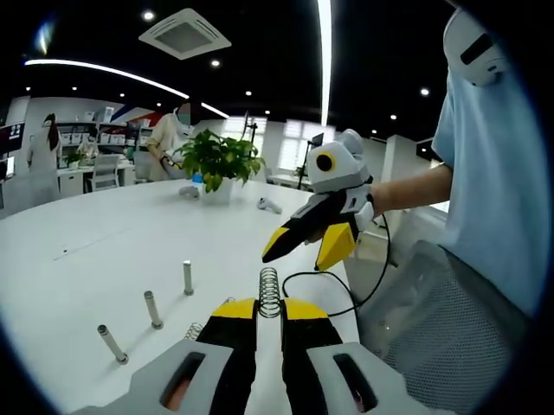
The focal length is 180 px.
### what depth is the spring @ <269, 290> at
Use meters.
0.132

### Depth to the point at <185, 184>, please. Use meters.
1.209

### Which object, the point at <127, 285> or the point at <304, 123>, has more distance to the camera?
point at <304, 123>

### When you look at this picture and think about how far things are from the camera, which would you say is nearer, the point at <176, 357> or the point at <228, 209>?
point at <176, 357>

### At what distance from the camera does the point at <204, 278> appear, in meters?
0.295

### Find the depth of the point at <222, 119>. Use meters.
5.580

